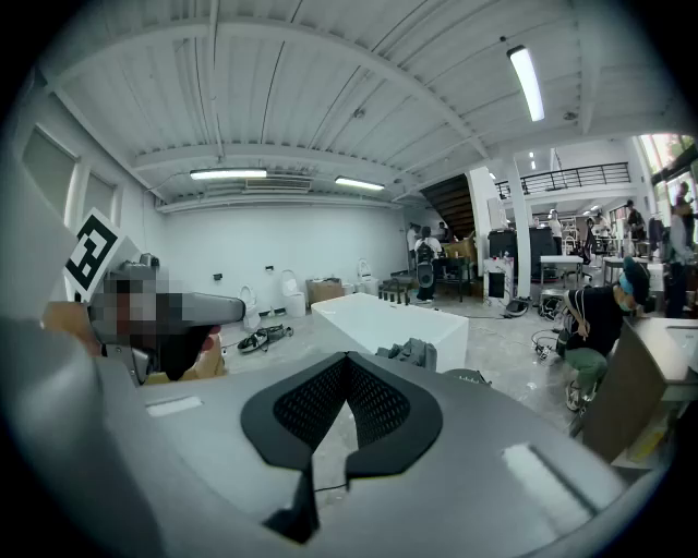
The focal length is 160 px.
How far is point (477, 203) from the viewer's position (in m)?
2.738

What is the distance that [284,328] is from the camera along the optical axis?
2623 mm

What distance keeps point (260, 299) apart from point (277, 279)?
575 mm

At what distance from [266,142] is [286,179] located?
934 mm

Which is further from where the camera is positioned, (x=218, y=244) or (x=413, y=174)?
(x=413, y=174)

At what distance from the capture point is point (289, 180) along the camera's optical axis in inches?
109.54

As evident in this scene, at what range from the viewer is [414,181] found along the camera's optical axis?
3.444 m

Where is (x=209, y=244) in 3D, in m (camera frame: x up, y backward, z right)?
(0.601, -2.780, -2.868)

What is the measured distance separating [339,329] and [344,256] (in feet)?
10.722

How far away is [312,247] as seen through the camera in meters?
3.897

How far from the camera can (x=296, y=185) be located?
9.494 ft

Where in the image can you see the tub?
[382,322]

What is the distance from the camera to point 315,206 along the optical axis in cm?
389.8

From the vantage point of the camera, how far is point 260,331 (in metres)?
2.125

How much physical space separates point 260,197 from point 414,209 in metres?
4.848

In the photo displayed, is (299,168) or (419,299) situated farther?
(419,299)

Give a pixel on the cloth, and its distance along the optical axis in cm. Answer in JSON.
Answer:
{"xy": [410, 354], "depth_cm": 69.5}

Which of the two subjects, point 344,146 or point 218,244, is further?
point 218,244

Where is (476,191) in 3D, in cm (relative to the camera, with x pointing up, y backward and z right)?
(172.8, -273.9, 264.4)
